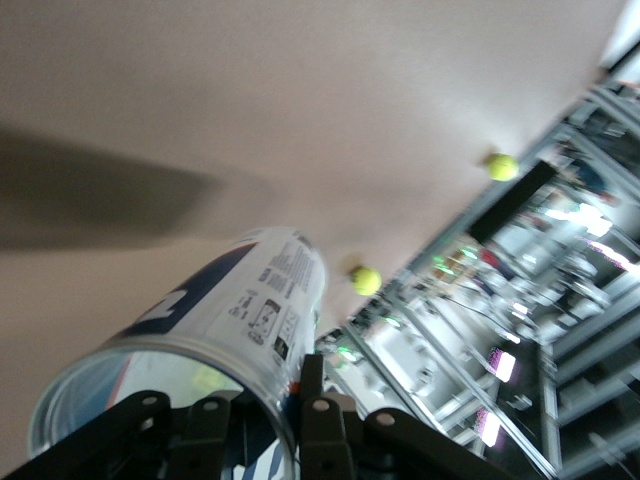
Swinging the camera right or left would put the ball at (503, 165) farther from the centre of view. Which is it? left
After spinning the image half a turn, is the ball on the right-hand side? no
